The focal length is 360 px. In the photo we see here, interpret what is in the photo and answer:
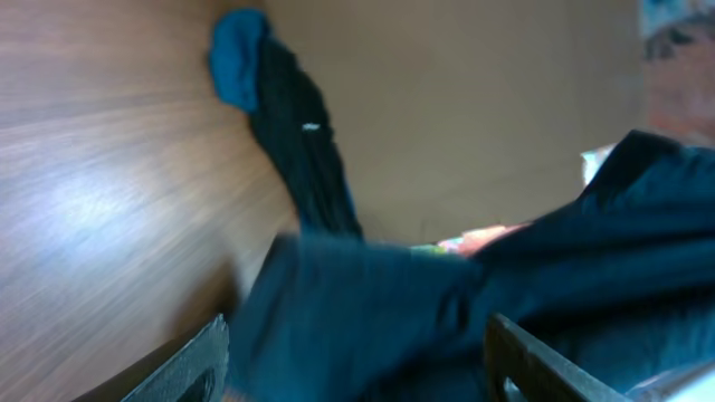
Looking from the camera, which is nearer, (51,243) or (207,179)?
(51,243)

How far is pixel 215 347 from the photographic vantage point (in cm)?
8.8

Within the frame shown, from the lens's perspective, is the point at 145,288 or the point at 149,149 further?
the point at 149,149

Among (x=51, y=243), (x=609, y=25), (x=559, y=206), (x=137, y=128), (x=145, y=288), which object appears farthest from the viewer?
(x=559, y=206)

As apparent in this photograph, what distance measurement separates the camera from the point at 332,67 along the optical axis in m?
0.914

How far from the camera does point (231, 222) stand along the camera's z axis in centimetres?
49.9

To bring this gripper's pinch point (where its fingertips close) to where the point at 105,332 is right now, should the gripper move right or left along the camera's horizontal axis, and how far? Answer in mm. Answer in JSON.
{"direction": "left", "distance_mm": 207}

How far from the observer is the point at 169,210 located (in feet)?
1.304

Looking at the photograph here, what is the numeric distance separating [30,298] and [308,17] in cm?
82.1

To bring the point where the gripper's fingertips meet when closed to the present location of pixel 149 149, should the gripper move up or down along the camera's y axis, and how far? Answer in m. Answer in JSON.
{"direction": "up", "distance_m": 0.092}

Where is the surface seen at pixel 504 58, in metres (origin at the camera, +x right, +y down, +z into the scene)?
(0.341, -0.336, 0.842)

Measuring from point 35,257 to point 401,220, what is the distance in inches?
32.95

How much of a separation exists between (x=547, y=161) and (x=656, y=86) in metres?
0.274

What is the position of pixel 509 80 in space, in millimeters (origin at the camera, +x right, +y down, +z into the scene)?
(360, -288, 856)

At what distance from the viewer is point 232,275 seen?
18.42 inches

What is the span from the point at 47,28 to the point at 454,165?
0.819 m

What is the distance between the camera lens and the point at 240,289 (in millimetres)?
475

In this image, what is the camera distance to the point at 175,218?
1.323ft

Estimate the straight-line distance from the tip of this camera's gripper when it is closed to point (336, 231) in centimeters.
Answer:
75.6

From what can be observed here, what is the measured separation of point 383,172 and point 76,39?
2.390 ft

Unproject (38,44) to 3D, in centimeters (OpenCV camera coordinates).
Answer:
(-27.6, -13.6, 30.9)

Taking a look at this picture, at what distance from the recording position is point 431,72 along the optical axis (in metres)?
0.881

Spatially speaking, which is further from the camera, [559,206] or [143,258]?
[559,206]

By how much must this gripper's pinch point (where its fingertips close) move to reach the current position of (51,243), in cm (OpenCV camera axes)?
(-23.5, -0.2, 18.1)

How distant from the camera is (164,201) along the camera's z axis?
1.293 ft

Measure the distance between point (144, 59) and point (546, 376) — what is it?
1.645ft

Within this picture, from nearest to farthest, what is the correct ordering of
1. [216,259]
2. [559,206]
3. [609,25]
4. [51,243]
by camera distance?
[51,243] < [216,259] < [609,25] < [559,206]
